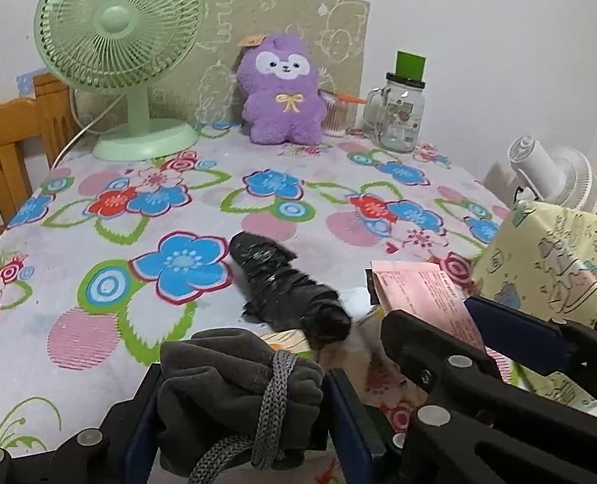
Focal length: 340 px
**Question:** Give me the depth of the point at [373, 28].
**Answer:** approx. 59.2 centimetres

**Question:** Compute the depth of the point at [294, 281] in camera coordinates.
**Answer:** approx. 22.3 centimetres

**Question:** Check the photo: how much farther is the point at [290, 149] than the point at [77, 277]?
**Answer:** approx. 28.5 centimetres

**Question:** Distance from camera to the point at [35, 385] minus distance to the point at [282, 365]: what is it?
**Answer:** approx. 5.3 centimetres

**Question:** What's the spatial distance between the point at [294, 281] and the point at [373, 28]?
**Answer:** approx. 61.3 centimetres

**Question:** how far away is the point at [50, 257] from the camera in this shot
**Answer:** approx. 25.5 centimetres

